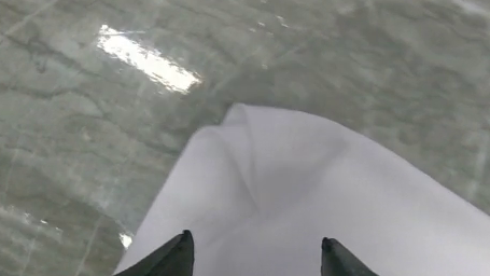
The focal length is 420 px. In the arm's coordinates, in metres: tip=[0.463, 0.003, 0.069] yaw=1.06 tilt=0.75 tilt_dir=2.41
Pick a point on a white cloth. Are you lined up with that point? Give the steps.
White cloth: pixel (270, 181)
Going straight down, the gripper lands at: (239, 214)
Gap right in the picture ~ 0.015 m
Gap up in the picture ~ 0.016 m
Picture right, in the arm's axes = (cos(yaw), sin(yaw)) = (cos(1.06), sin(1.06)) = (0.489, 0.872)
Picture up, in the arm's axes = (-sin(yaw), cos(yaw)) = (-0.872, 0.489)
Move = gap right * picture right + gap up * picture up = 0.015 * (0.489, 0.872) + 0.016 * (-0.872, 0.489) = (-0.007, 0.021) m
Target = tip + move = (0.463, 0.003) + (-0.007, 0.021) = (0.456, 0.024) m
Length of the move = sqrt((-0.007)**2 + 0.021**2) = 0.022 m
Lined up (within 0.02 m)? 0.022 >= 0.02, so no
